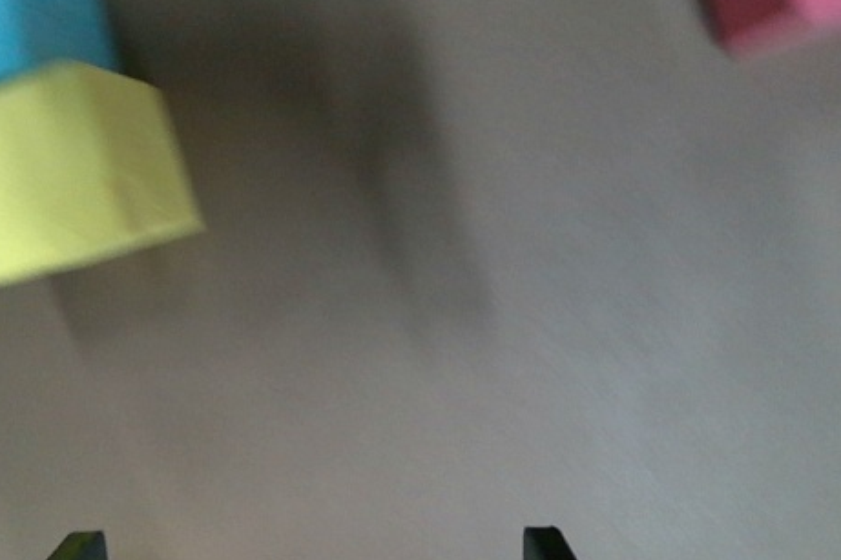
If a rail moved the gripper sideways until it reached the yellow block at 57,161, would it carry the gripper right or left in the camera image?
left
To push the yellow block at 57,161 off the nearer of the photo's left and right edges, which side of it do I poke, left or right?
right
